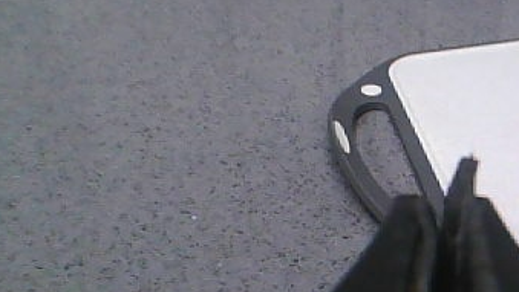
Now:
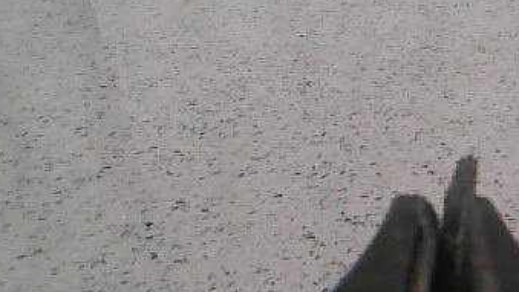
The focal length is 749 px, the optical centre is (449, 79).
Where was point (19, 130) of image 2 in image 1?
out of view
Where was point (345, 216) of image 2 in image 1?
out of view
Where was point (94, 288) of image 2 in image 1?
out of view
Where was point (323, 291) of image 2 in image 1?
out of view
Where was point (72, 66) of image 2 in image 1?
out of view
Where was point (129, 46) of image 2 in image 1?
out of view
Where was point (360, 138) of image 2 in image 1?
out of view
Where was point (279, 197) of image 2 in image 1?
out of view
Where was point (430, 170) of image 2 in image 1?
out of view
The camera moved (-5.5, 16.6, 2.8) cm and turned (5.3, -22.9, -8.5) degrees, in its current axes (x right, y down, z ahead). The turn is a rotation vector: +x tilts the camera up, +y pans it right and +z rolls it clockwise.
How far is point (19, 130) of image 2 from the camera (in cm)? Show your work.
Match in image 1: out of view, so can't triangulate
Estimated depth ≈ 31.6 cm
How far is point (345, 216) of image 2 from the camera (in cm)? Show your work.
Match in image 1: out of view, so can't triangulate
Estimated depth ≈ 25.4 cm
